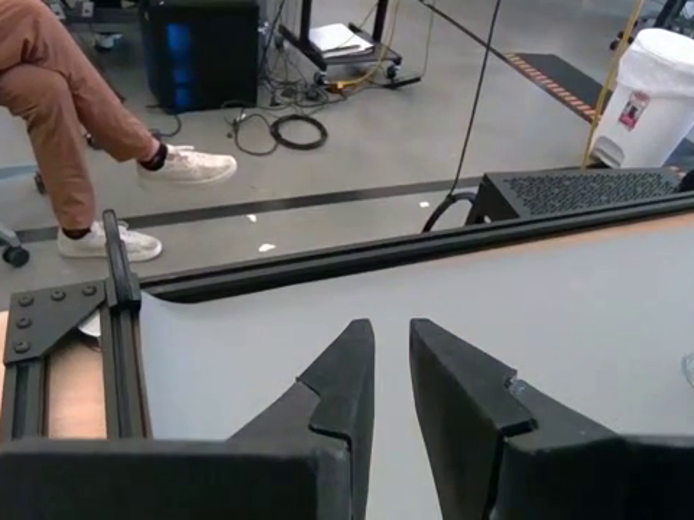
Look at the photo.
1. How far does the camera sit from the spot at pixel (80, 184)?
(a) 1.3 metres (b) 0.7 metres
(a)
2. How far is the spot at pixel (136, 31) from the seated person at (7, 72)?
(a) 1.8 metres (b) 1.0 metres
(a)
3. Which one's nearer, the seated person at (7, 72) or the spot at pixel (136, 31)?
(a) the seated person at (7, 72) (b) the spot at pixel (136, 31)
(a)
